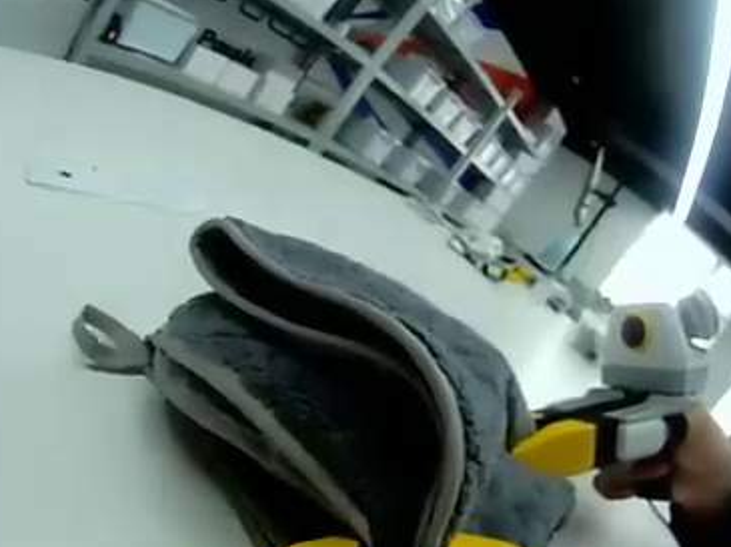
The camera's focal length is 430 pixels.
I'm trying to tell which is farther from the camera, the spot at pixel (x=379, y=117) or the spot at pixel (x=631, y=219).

the spot at pixel (x=631, y=219)

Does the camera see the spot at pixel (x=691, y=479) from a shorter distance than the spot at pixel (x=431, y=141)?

yes

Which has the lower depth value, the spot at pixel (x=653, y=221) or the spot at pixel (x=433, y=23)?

the spot at pixel (x=433, y=23)

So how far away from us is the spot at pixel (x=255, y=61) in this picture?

roughly 2.53 metres

